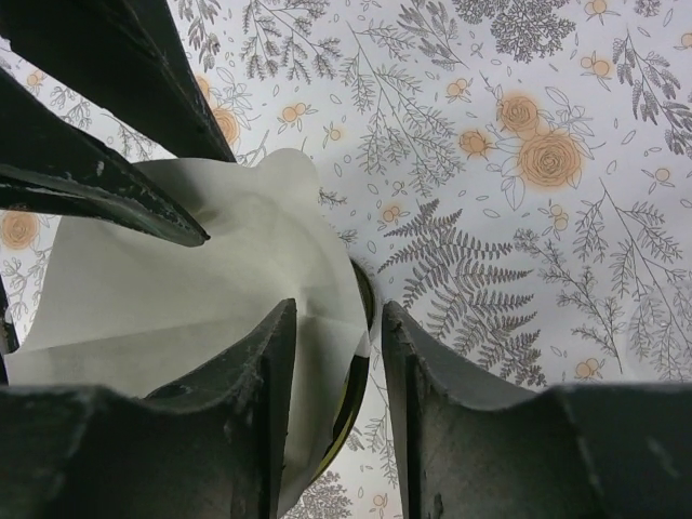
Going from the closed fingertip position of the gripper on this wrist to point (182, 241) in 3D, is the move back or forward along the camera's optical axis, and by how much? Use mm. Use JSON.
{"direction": "back", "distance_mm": 18}

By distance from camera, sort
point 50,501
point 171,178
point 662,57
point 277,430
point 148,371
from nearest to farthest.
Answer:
point 50,501 → point 277,430 → point 171,178 → point 148,371 → point 662,57

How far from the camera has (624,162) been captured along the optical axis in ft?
0.994

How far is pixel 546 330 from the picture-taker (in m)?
0.304

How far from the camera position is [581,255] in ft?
0.995

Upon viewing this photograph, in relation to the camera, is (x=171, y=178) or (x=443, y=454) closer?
(x=443, y=454)

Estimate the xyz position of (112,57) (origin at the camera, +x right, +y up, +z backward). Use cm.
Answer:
(-5.5, 4.8, -9.9)

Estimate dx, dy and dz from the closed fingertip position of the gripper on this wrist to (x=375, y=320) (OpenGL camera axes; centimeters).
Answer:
(2.6, -2.8, -17.4)

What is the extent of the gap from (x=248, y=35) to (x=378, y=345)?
279 millimetres

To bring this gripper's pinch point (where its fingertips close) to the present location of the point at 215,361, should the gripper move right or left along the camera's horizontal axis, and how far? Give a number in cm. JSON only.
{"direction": "left", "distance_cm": 2.6}

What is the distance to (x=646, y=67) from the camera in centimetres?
30.5

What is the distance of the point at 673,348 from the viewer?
0.290 metres

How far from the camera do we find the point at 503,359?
30.7 centimetres

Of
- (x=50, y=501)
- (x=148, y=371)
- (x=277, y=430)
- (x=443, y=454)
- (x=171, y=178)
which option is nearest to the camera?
(x=50, y=501)

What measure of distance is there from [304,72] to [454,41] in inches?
4.77

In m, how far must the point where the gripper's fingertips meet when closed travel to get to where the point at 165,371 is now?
0.071

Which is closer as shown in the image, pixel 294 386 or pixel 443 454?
pixel 443 454

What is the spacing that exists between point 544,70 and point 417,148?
0.360 feet

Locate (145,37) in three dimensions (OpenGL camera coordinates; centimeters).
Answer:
(-4.4, 4.9, -9.2)

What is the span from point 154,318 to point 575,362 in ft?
0.919

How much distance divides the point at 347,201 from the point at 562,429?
0.304 m

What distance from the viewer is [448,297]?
0.316m

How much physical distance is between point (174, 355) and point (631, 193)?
1.038ft

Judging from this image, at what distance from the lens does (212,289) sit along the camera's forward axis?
0.165 m

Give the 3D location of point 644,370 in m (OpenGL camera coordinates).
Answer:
(0.209, -0.076, -0.292)

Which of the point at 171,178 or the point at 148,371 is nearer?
the point at 171,178

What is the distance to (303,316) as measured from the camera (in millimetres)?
148
